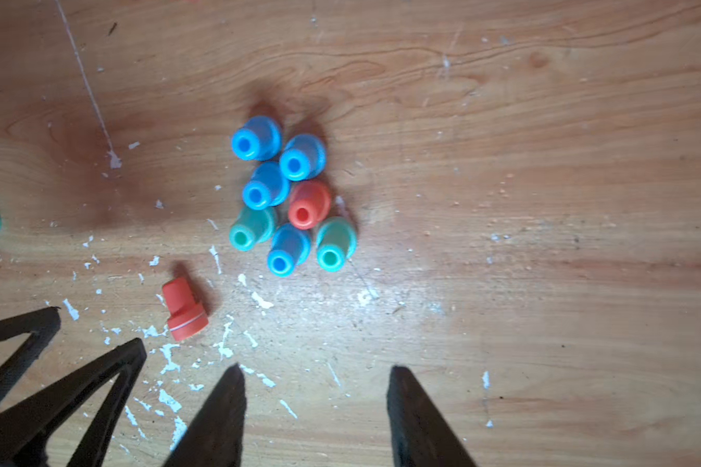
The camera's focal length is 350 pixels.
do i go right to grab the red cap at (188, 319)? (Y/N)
N
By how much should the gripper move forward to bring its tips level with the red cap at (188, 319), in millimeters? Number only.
129
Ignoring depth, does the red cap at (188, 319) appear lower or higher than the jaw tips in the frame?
higher
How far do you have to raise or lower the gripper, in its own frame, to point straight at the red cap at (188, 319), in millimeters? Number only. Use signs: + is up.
-109
